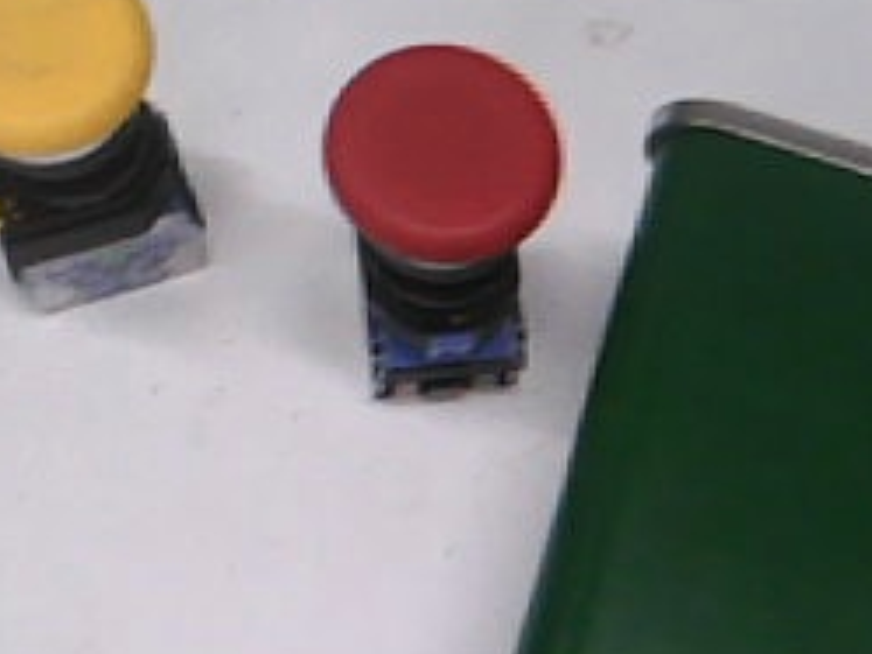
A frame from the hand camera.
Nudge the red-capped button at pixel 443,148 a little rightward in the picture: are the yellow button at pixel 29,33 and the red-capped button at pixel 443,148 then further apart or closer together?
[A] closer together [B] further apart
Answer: [B]
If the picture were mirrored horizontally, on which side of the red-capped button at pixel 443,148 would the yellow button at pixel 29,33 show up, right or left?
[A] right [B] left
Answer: [A]
